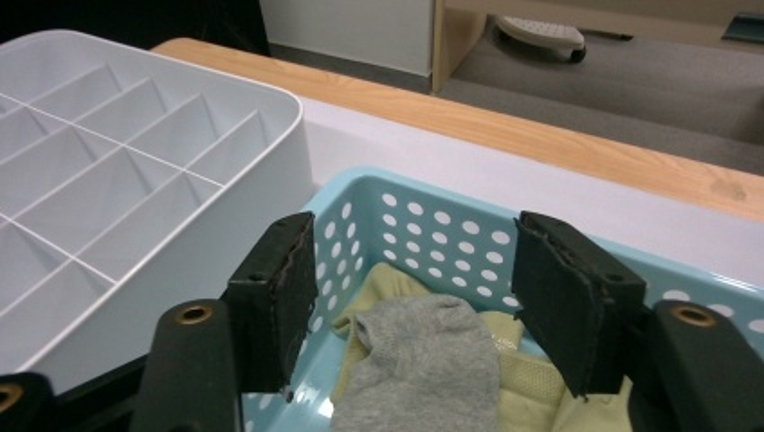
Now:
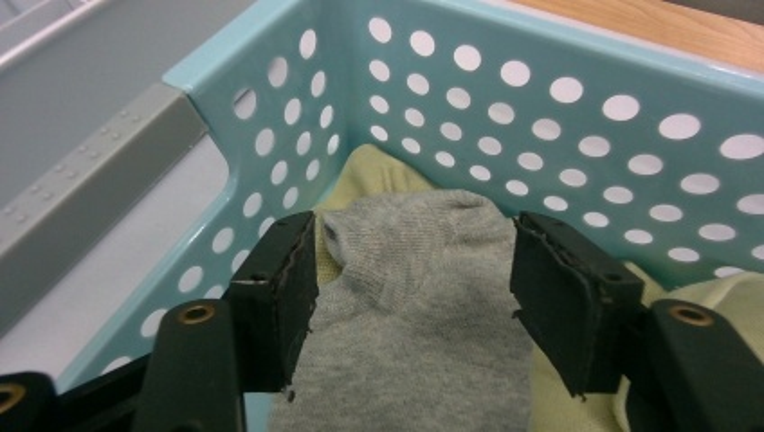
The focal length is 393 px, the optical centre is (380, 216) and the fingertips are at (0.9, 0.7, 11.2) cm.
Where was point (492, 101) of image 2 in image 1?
[460, 240]
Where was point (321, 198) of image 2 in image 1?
[351, 300]
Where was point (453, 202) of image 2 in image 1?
[440, 304]
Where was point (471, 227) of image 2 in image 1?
[452, 320]
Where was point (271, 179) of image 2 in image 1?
[322, 291]
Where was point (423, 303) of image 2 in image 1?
[423, 372]
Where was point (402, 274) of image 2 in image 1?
[409, 353]
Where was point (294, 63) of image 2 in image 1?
[338, 222]
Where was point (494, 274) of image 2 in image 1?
[468, 352]
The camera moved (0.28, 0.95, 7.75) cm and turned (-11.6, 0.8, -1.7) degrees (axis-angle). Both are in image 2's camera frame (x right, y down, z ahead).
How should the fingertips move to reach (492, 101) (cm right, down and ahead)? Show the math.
Same point in image 1: (460, 240)
Lens distortion: small
With the camera's turn undone = (460, 240) rotated by (11.6, -0.8, 1.7) degrees = (455, 162)
Disparity in y = 162 - 101 = 61 px
Pixels from centre = 162 - 216 = -54 px
Depth = (focal length · move down - pixels from centre · move ahead) / disparity = (393 · 0.95 - (-54) · 7.75) / 61 = (373.35 - (-418.5)) / 61 = 791.85 / 61 = 13.0 cm
Right of the camera = (x - centre x) · depth / focal length = (492 - 380) · 13.0 / 393 = 3.7 cm
Down from the camera = (y - centre y) · depth / focal length = (101 - 216) · 13.0 / 393 = -3.8 cm
Offset = (right, down, depth) - fingertips = (3.7, -3.8, 13.0) - (0.9, 0.7, 11.2) = (2.8, -4.5, 1.8) cm
Is that point where the fingertips would close? no
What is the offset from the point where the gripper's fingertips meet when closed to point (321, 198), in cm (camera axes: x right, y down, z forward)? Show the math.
Same point in image 1: (351, 300)
Lens distortion: small
With the camera's turn undone = (351, 300) rotated by (11.6, -0.8, 1.7) degrees = (345, 218)
Disparity in x = 345 - 321 = 24 px
Pixels from centre = 345 - 380 = -35 px
Depth = (focal length · move right - pixels from centre · move ahead) / disparity = (393 · 0.28 - (-35) · 7.75) / 24 = (110.04 - (-271.25)) / 24 = 381.29 / 24 = 15.9 cm
Right of the camera = (x - centre x) · depth / focal length = (321 - 380) · 15.9 / 393 = -2.4 cm
Down from the camera = (y - centre y) · depth / focal length = (198 - 216) · 15.9 / 393 = -0.7 cm
Offset = (right, down, depth) - fingertips = (-2.4, -0.7, 15.9) - (0.9, 0.7, 11.2) = (-3.3, -1.4, 4.7) cm
Is that point where the fingertips would close? no
